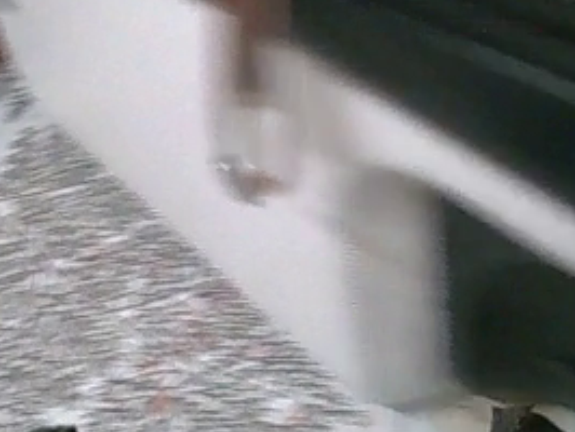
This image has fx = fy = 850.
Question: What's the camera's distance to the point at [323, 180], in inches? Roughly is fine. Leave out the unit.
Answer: 5

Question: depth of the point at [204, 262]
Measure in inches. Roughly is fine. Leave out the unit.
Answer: 8

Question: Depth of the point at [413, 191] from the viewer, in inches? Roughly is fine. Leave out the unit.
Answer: 5

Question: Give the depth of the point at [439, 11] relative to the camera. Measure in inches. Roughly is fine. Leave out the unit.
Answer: 3

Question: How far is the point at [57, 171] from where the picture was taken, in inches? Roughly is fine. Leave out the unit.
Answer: 9

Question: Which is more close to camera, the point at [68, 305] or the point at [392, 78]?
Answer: point at [392, 78]

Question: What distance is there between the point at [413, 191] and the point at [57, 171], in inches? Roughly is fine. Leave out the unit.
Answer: 6

